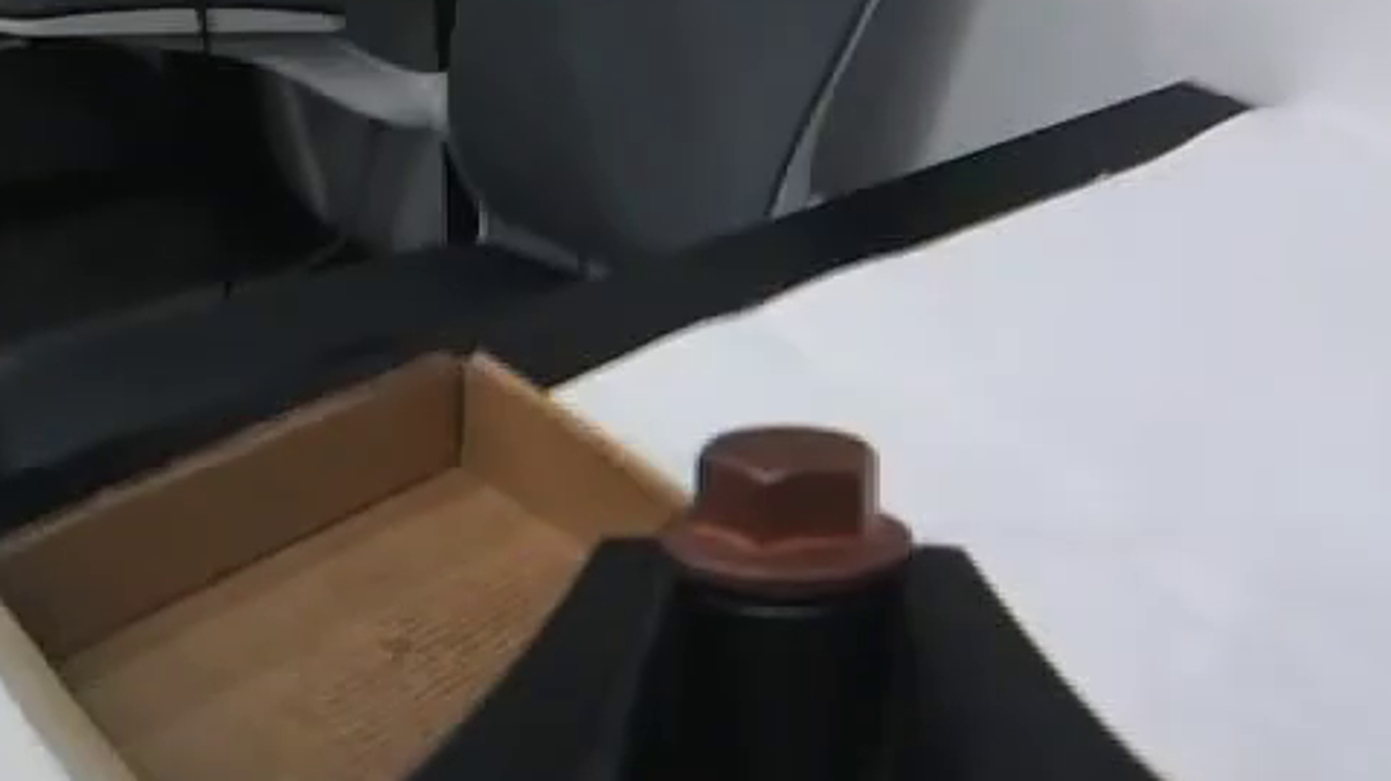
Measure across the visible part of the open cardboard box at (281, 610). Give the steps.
True span ≈ 15.8 cm
Edges: (62, 764), (565, 413)
Span in the image = sqrt((565 - 62)^2 + (764 - 413)^2) = 613 px
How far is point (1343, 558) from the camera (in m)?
0.453
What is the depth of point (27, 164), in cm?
209.4
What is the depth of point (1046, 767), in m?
0.082
